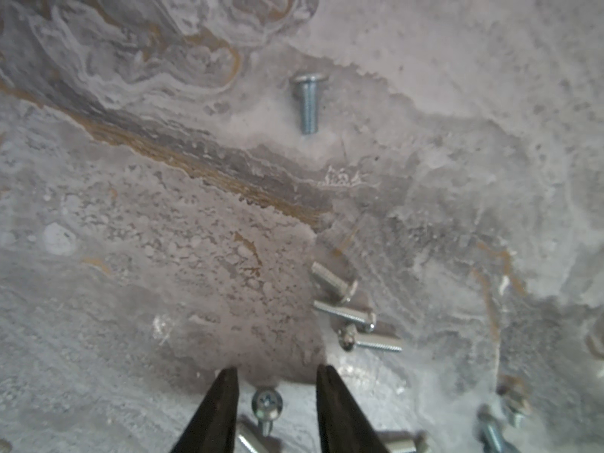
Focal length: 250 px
Operator: How far is point (111, 199) from me, looking through this camera?
1) 2.1 inches 2) 1.4 inches 3) 3.0 inches
Robot: 3)
Operator: How far is point (116, 172) from me, looking through this camera?
1) 4.8 inches 2) 3.0 inches 3) 7.7 inches
Robot: 2)
Operator: How far is point (122, 67) from me, looking through this camera?
1) 2.8 inches 2) 1.4 inches
Robot: 1)
Operator: How far is point (399, 40) from me, looking through this camera?
1) 5.9 inches 2) 3.2 inches
Robot: 2)
Operator: How far is point (265, 115) from me, looking through this camera?
1) 3.1 inches 2) 6.7 inches
Robot: 1)
